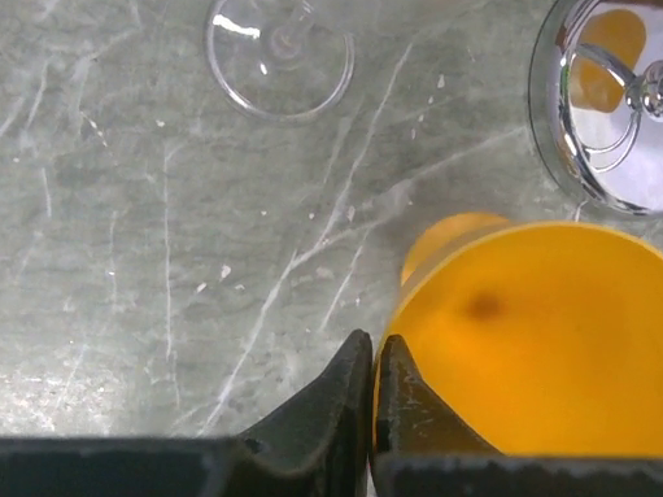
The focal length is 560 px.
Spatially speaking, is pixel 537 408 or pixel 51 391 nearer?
pixel 537 408

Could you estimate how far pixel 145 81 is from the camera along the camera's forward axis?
0.257 meters

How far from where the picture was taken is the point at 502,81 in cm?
29.4

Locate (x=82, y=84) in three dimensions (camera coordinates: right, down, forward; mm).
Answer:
(-103, -68, 252)

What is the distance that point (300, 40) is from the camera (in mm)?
269

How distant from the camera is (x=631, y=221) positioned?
0.323 metres

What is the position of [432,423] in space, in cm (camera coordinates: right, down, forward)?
(1.6, 2.7, 8.3)

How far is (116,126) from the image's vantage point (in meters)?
0.257

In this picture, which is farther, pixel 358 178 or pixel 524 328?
pixel 358 178

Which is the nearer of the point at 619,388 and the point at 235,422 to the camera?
the point at 619,388

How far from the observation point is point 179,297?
27.1 cm

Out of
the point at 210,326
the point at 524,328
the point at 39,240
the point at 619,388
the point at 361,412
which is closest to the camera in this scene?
the point at 361,412

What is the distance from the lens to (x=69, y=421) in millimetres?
266

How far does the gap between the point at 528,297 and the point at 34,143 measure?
21.0 cm

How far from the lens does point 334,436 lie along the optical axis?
0.256 feet

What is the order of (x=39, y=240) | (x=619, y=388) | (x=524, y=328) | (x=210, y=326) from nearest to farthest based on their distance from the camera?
(x=619, y=388) < (x=524, y=328) < (x=39, y=240) < (x=210, y=326)

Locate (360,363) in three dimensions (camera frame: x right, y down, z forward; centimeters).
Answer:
(0.6, 2.4, 11.5)

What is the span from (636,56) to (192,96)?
231mm

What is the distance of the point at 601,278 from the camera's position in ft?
0.450

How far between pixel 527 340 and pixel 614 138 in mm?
181

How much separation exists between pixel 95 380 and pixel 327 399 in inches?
8.04

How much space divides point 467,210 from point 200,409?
0.170 m

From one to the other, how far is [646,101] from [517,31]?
0.081 meters
